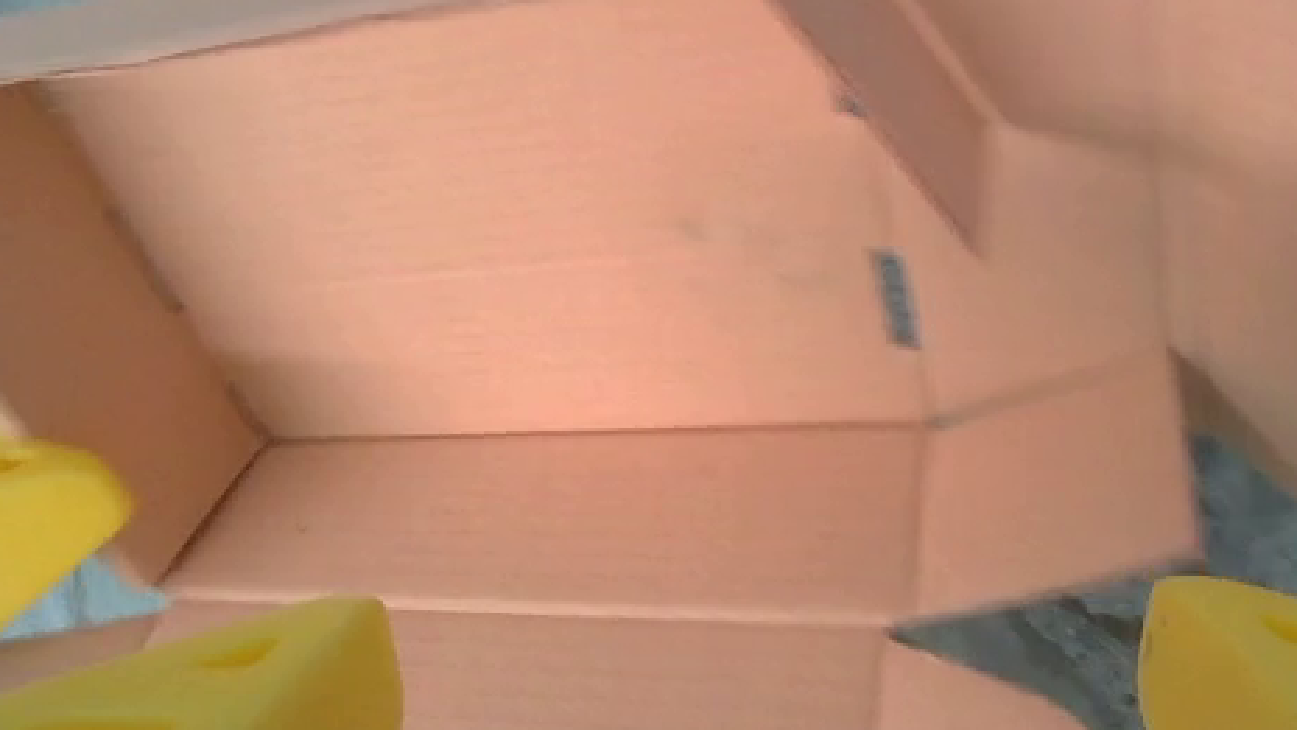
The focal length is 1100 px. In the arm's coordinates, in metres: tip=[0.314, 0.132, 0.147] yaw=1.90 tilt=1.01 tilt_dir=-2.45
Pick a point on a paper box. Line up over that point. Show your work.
Paper box: pixel (705, 281)
Spot straight below the gripper: (1130, 702)
Error right in the picture ≈ -0.040 m
Error up in the picture ≈ 0.063 m
Picture right, in the arm's axes = (cos(yaw), sin(yaw)) = (cos(1.90), sin(1.90)) = (-0.323, 0.946)
Picture up, in the arm's axes = (-sin(yaw), cos(yaw)) = (-0.946, -0.323)
Move = error right × picture right + error up × picture up = -0.040 × (-0.323, 0.946) + 0.063 × (-0.946, -0.323) = (-0.047, -0.058) m
Target = tip + move = (0.314, 0.132) + (-0.047, -0.058) = (0.267, 0.074) m
Distance to move = √((-0.047)² + (-0.058)²) = 0.075 m
Lined up to begin with (within 0.02 m)? 0.075 ≥ 0.02, so no
